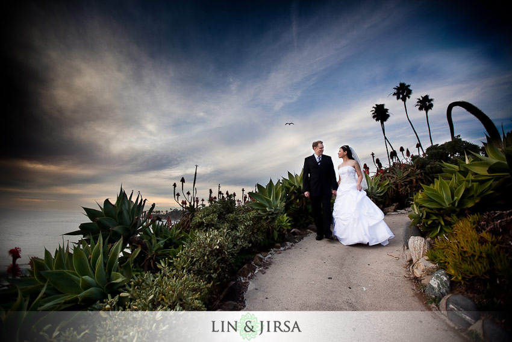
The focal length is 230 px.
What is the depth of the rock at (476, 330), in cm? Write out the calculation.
Opposite edges: (481, 319), (481, 340)
Physical span ≈ 19.4 cm
Span in pixels = 340 - 319 = 21 px
Depth = focal length · physical span / span in pixels = 230 · 19.4 / 21 = 212.5 cm
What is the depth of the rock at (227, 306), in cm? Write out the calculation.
Opposite edges: (216, 309), (239, 309)
Physical span ≈ 29.4 cm
Span in pixels = 239 - 216 = 23 px
Depth = focal length · physical span / span in pixels = 230 · 29.4 / 23 = 294.0 cm
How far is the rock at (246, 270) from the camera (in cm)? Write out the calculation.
Opposite edges: (239, 276), (253, 264)
Physical span ≈ 32.9 cm
Span in pixels = √((253 - 239)² + (276 - 264)²) = 18 px
Depth = focal length · physical span / span in pixels = 230 · 32.9 / 18 = 420.4 cm
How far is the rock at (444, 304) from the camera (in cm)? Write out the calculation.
Opposite edges: (449, 293), (443, 314)
Physical span ≈ 23.9 cm
Span in pixels = √((449 - 443)² + (314 - 293)²) = 22 px
Depth = focal length · physical span / span in pixels = 230 · 23.9 / 22 = 249.9 cm
